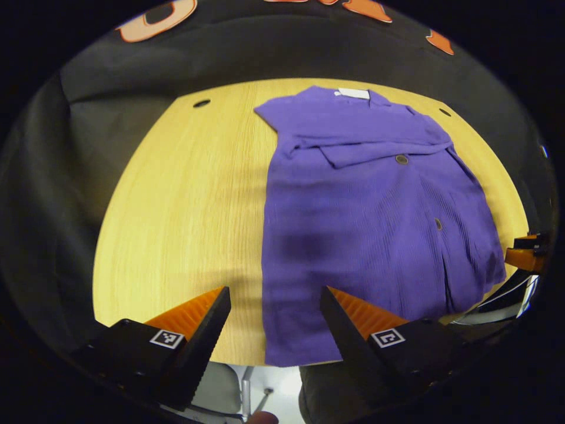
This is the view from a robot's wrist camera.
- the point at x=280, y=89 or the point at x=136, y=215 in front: The point at x=136, y=215
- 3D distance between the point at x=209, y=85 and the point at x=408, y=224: 72 cm
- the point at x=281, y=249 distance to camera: 22 cm
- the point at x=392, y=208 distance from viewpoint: 23 cm
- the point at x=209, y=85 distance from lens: 48 cm
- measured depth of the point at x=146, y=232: 26 cm
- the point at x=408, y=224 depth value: 22 cm
